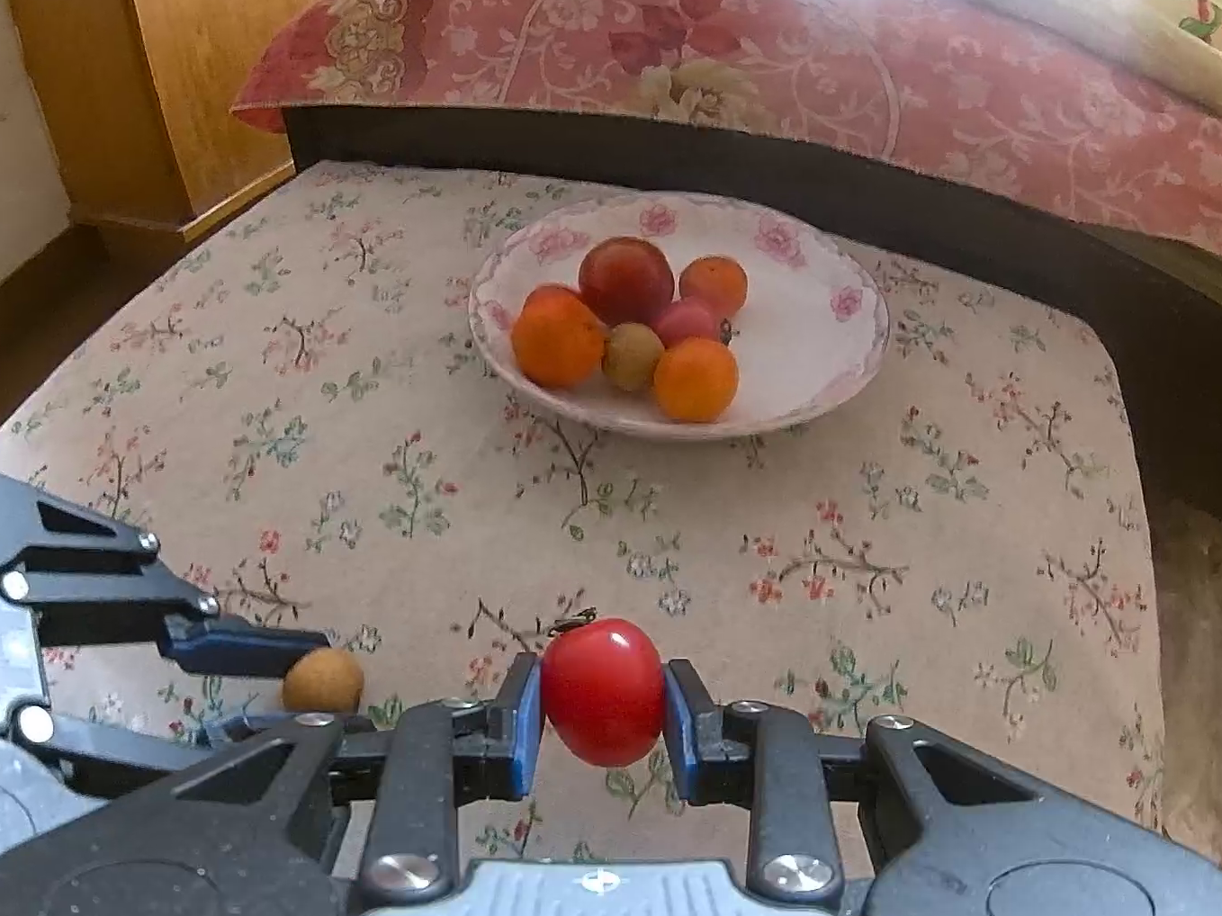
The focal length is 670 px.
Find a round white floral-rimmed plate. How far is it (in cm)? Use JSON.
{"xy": [810, 329], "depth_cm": 29.3}
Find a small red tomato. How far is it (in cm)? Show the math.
Position in the image: (600, 670)
Opposite edges: (602, 619), (602, 766)
Apparent size = 766 - 619 = 147 px
Actual size ≈ 3.1 cm
Depth = focal length · actual size / apparent size = 670 · 3.1 / 147 = 14.1 cm
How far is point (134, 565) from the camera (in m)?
0.16
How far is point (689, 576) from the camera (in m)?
0.23
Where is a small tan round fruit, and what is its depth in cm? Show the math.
Position in the image: (635, 349)
Opposite edges: (619, 388), (643, 324)
Apparent size = √((643 - 619)² + (388 - 324)²) = 68 px
Actual size ≈ 2.8 cm
Depth = focal length · actual size / apparent size = 670 · 2.8 / 68 = 27.6 cm
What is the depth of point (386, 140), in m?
0.44
